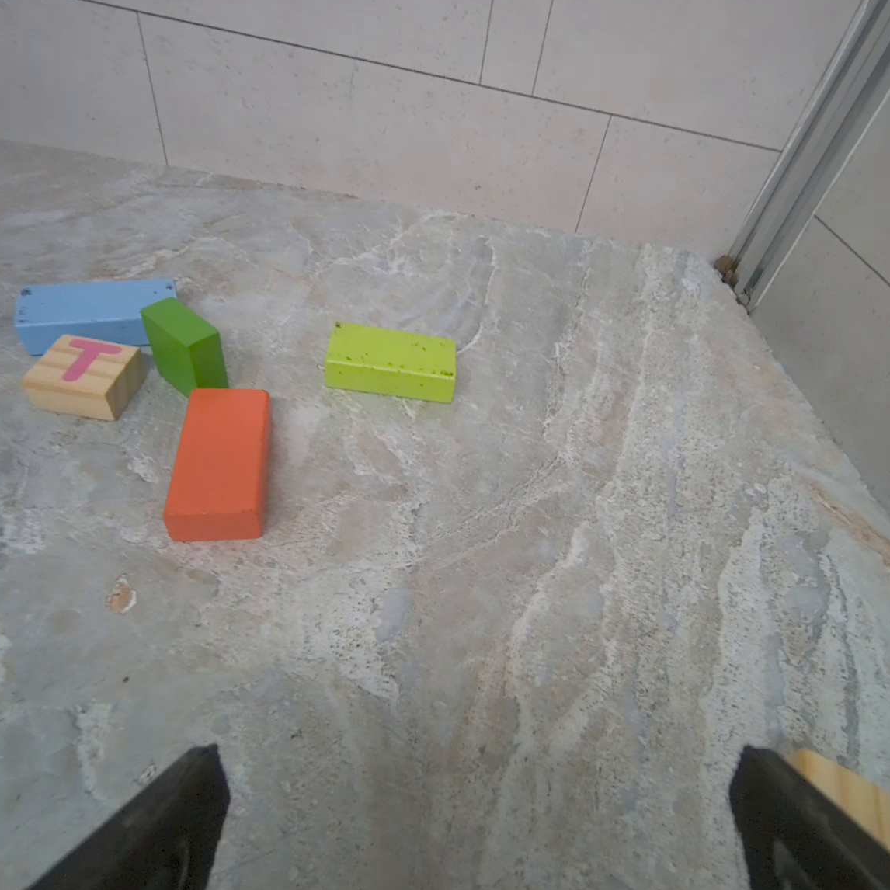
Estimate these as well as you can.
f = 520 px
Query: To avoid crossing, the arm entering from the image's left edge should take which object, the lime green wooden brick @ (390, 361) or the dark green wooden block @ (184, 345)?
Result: the dark green wooden block
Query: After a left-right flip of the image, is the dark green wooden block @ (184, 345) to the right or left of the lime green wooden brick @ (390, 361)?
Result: right
